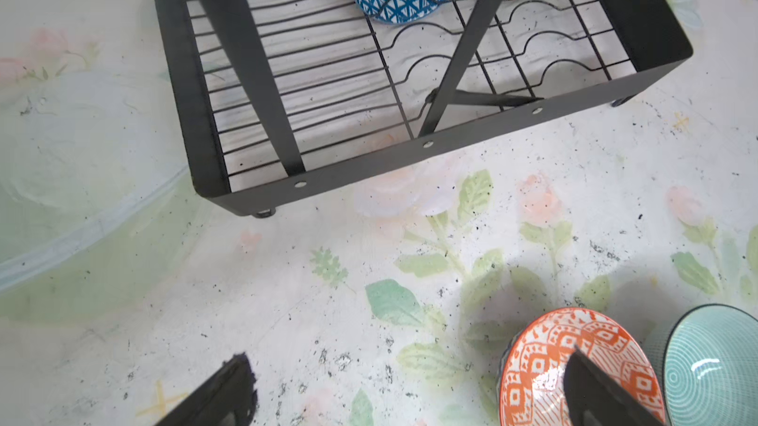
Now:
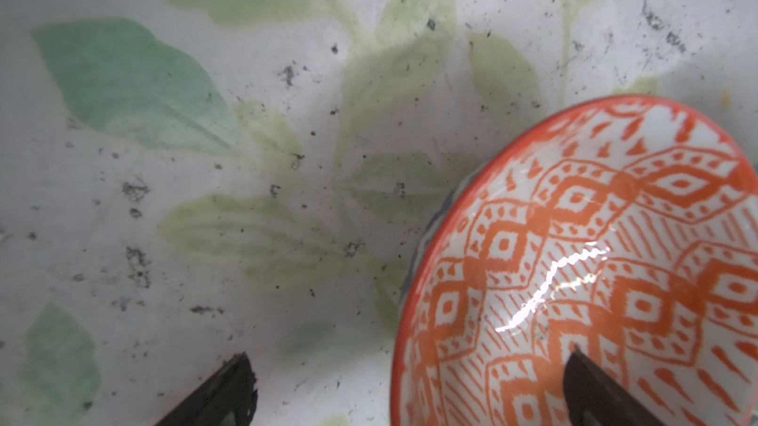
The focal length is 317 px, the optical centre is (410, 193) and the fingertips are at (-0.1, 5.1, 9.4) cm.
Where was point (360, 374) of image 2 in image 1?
out of view
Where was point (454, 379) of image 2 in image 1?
out of view
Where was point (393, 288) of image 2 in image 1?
[487, 389]
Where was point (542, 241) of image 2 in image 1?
[557, 363]
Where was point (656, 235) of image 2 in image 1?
[608, 358]
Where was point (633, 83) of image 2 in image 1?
[593, 279]
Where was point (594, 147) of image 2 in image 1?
[566, 322]
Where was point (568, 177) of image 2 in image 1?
[561, 331]
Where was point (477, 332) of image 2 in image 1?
[531, 413]
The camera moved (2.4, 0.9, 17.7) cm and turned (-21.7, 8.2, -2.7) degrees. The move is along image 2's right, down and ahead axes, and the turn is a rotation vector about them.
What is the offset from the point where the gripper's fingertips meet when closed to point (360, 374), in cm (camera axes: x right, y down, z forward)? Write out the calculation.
In image 1: out of view, so can't triangulate
Estimated depth ~ 11.9 cm
Right of the camera ~ -1.9 cm
Down from the camera ~ 6.4 cm
Offset = (right, down, depth) - fingertips = (-1.9, 6.4, 11.9) - (-0.1, 5.1, 9.4) = (-1.8, 1.3, 2.5) cm
If I closed now, would that point be between the fingertips? no
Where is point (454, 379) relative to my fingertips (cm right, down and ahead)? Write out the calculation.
In image 1: out of view, so can't triangulate
Estimated depth ~ 10.8 cm
Right of the camera ~ 1.5 cm
Down from the camera ~ 5.9 cm
Offset = (right, down, depth) - fingertips = (1.5, 5.9, 10.8) - (-0.1, 5.1, 9.4) = (1.6, 0.8, 1.4) cm
If I closed now, would that point be between the fingertips? maybe
